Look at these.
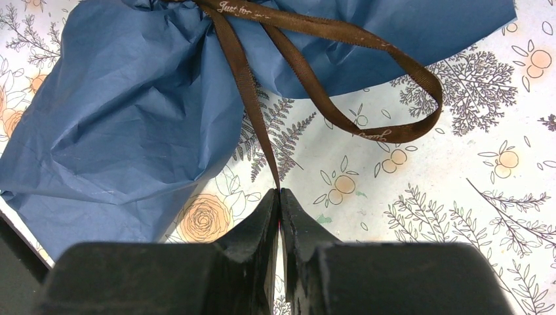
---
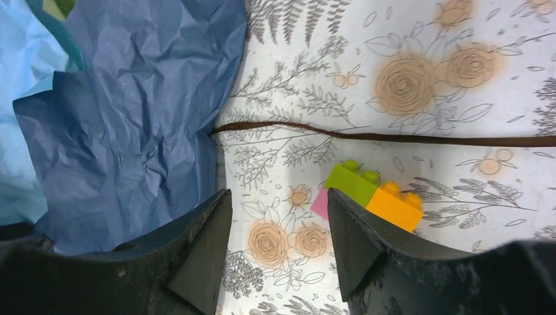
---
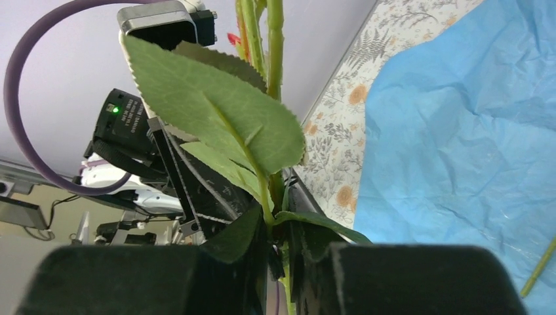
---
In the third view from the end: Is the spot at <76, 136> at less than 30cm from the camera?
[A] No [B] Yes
B
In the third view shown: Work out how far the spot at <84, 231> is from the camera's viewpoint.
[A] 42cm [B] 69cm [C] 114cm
B
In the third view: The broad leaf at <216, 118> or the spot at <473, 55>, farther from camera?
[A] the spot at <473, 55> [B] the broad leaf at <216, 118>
A
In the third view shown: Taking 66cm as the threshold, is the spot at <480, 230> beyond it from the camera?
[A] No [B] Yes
A
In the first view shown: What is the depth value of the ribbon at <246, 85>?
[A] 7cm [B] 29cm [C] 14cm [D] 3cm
C
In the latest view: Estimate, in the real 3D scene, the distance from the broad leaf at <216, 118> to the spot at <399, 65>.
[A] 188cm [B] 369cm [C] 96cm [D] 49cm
D
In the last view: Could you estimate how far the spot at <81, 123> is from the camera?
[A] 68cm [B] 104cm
A
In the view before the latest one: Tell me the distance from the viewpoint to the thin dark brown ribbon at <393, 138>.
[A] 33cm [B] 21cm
B
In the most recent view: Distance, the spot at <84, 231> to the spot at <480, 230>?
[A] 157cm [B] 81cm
B
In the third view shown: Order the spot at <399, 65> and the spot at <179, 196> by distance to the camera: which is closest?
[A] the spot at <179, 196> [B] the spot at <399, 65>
A
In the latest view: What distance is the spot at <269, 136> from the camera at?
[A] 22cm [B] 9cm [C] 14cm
B
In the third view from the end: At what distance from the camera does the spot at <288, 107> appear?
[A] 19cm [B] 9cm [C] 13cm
A
